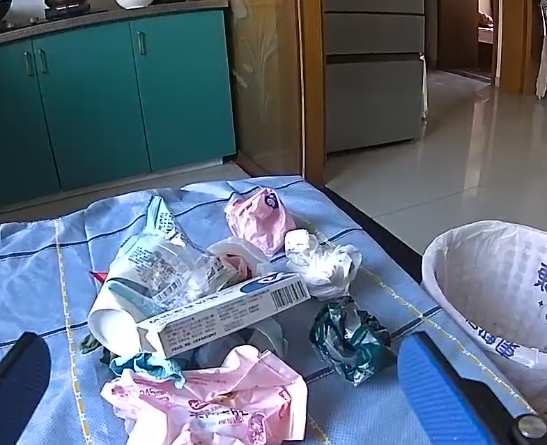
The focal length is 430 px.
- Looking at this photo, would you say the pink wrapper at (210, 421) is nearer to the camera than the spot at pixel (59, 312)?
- yes
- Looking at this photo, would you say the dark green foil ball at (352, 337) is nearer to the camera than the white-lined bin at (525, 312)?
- yes
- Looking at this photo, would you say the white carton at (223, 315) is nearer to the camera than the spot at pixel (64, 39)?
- yes
